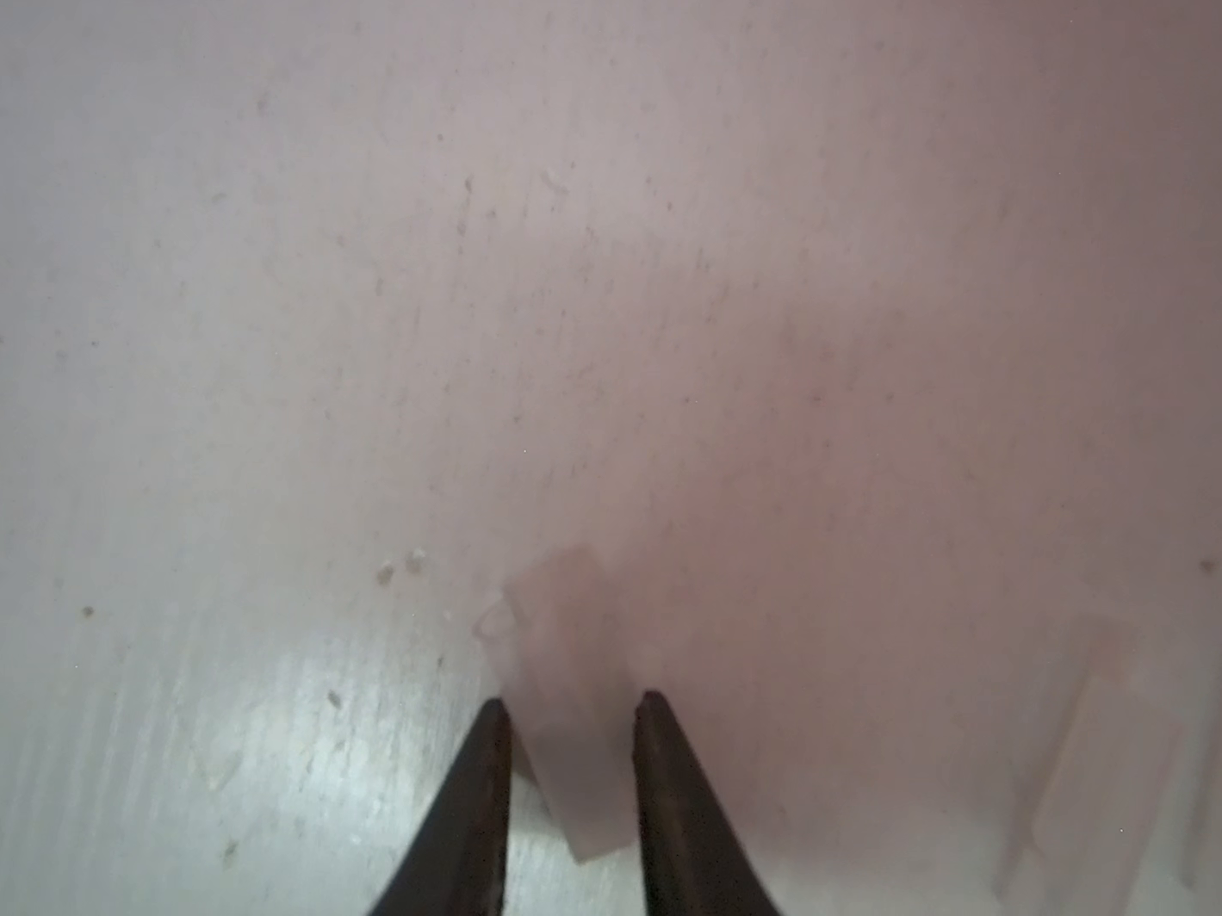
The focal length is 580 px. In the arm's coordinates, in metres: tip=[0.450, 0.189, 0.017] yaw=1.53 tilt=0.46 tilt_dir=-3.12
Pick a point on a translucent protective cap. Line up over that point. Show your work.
Translucent protective cap: pixel (567, 642)
Where the gripper would land: (581, 714)
Offset right in the image ≈ -0.002 m
Offset up in the image ≈ 0.011 m
Image right, in the arm's axes = (cos(yaw), sin(yaw)) = (cos(1.53), sin(1.53)) = (0.041, 0.999)
Image up, in the arm's axes = (-sin(yaw), cos(yaw)) = (-0.999, 0.041)
Move = offset right · image right + offset up · image up = -0.002 · (0.041, 0.999) + 0.011 · (-0.999, 0.041) = (-0.011, -0.002) m
Goal = tip + move = (0.450, 0.189) + (-0.011, -0.002) = (0.439, 0.187) m
Length of the move = √((-0.011)² + (-0.002)²) = 0.011 m
Lined up before moving (within 0.02 m)? 0.011 < 0.02, so yes
